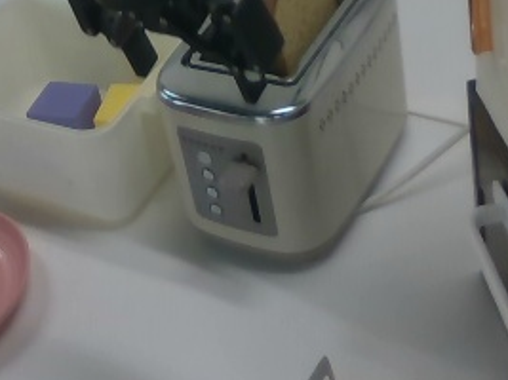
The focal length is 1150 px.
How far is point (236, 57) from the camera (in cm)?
74.5
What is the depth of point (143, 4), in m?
0.705
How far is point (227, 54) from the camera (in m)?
0.743
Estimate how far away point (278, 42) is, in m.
0.740
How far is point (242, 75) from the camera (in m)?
0.761
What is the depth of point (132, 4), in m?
0.706
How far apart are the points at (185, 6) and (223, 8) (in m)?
0.024
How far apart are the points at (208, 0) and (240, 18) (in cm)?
2.6
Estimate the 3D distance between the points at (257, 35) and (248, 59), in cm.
2.0
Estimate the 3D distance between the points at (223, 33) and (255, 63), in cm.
3.1
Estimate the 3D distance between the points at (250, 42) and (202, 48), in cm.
3.8
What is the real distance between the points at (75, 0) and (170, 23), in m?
0.085
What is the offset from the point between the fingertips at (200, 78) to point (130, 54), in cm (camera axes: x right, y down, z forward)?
-5.0, -1.7, 0.1
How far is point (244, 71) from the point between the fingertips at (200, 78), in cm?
7.0
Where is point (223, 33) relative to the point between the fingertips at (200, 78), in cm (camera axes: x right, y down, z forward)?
0.9, -3.3, -6.7
